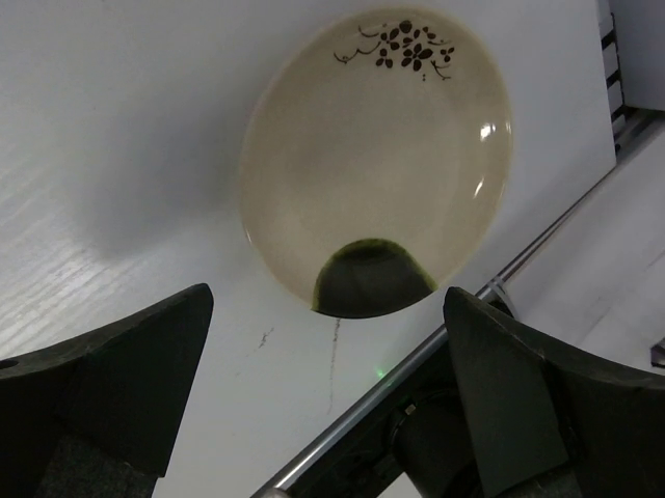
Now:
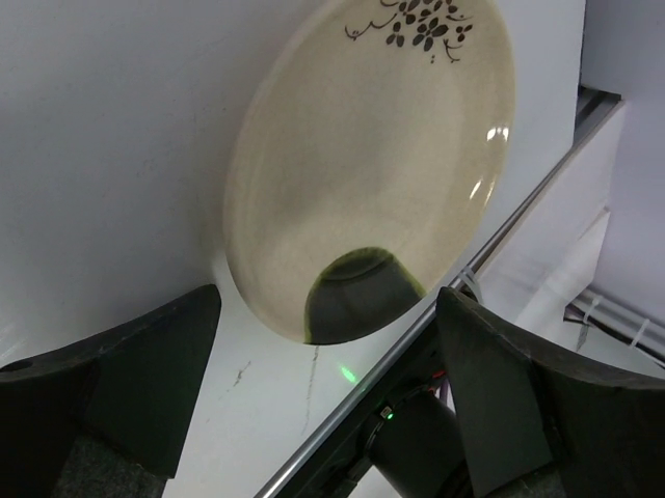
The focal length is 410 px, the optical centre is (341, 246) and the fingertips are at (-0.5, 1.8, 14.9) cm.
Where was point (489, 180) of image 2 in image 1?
[498, 183]
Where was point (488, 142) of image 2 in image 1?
[485, 141]
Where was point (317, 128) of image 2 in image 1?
[321, 131]
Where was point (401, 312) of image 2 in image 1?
[412, 302]
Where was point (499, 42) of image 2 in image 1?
[482, 59]
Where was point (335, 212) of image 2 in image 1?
[343, 203]
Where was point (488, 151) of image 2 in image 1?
[491, 154]
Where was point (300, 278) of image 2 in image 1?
[313, 256]
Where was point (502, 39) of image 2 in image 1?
[484, 57]
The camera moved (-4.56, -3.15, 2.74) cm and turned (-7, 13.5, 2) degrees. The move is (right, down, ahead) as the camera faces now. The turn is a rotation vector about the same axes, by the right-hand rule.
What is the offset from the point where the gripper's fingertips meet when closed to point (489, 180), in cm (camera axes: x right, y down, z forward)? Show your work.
Same point in image 1: (498, 183)
Lens distortion: small
With the camera's turn undone = (498, 183) rotated by (7, -13.5, -2) degrees = (394, 132)
Parallax in x = 394 − 489 = -95 px
Pixels from centre = 394 − 341 = 53 px
Depth = (focal length × move right − pixels from centre × move ahead) ÷ parallax = (410 × (-4.56) − 53 × 2.74) ÷ (-95) = (-1869.6 − 145.22) ÷ (-95) = -2014.82 ÷ (-95) = 21.2 cm
Right of the camera = (x − centre x) × depth ÷ focal length = (489 − 341) × 21.2 ÷ 410 = 7.7 cm
Down from the camera = (y − centre y) × depth ÷ focal length = (180 − 246) × 21.2 ÷ 410 = -3.4 cm
From the fingertips = (right, down, depth) − fingertips = (7.7, -3.4, 21.2) − (-0.5, 1.8, 14.9) = (8.2, -5.2, 6.3) cm
If I closed now, would that point be between the fingertips? no
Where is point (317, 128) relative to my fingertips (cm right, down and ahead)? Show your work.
Same point in image 1: (321, 131)
Lens distortion: small
With the camera's turn undone = (321, 131) rotated by (7, -13.5, -2) degrees = (212, 71)
Parallax in x = 212 − 317 = -105 px
Pixels from centre = 212 − 341 = -129 px
Depth = (focal length × move right − pixels from centre × move ahead) ÷ parallax = (410 × (-4.56) − (-129) × 2.74) ÷ (-105) = (-1869.6 − (-353.46)) ÷ (-105) = -1516.14 ÷ (-105) = 14.4 cm
Right of the camera = (x − centre x) × depth ÷ focal length = (317 − 341) × 14.4 ÷ 410 = -0.8 cm
Down from the camera = (y − centre y) × depth ÷ focal length = (128 − 246) × 14.4 ÷ 410 = -4.1 cm
From the fingertips = (right, down, depth) − fingertips = (-0.8, -4.1, 14.4) − (-0.5, 1.8, 14.9) = (-0.3, -5.9, -0.5) cm
If I closed now, would that point be between the fingertips? no
